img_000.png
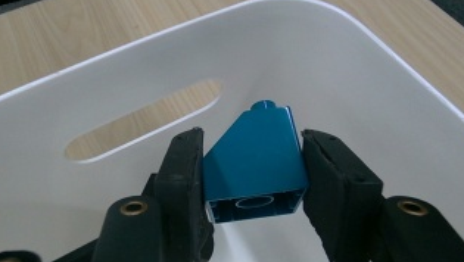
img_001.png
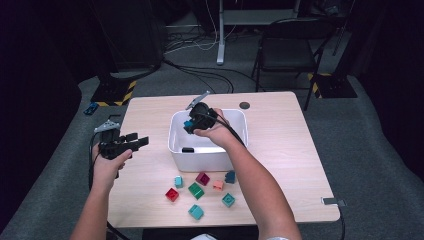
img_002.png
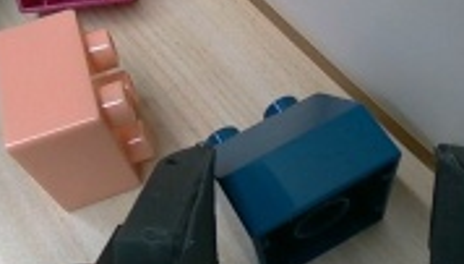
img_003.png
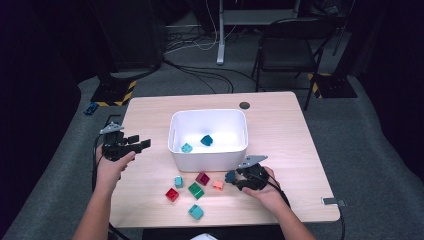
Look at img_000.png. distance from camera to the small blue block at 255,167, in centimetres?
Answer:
Along the camera's viewing axis, the small blue block at 255,167 is 8.8 cm out.
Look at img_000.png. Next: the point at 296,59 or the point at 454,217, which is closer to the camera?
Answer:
Looking at the point at 296,59 and the point at 454,217, the camera sits closer to the point at 454,217.
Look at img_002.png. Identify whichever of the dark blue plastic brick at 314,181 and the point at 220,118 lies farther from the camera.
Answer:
In terms of distance to the camera, between the dark blue plastic brick at 314,181 and the point at 220,118 the larger belongs to the point at 220,118.
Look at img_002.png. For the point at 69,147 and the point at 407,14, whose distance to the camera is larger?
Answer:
As for the point at 69,147 and the point at 407,14, the farther away is the point at 69,147.
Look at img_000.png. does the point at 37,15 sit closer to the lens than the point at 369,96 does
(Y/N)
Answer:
N.
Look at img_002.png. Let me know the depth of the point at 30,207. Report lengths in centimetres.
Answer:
The distance from the camera to the point at 30,207 comes out to 14.0 cm.
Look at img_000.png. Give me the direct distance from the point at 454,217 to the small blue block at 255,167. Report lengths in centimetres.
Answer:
The estimated distance from the small blue block at 255,167 to the point at 454,217 is 9.3 cm.
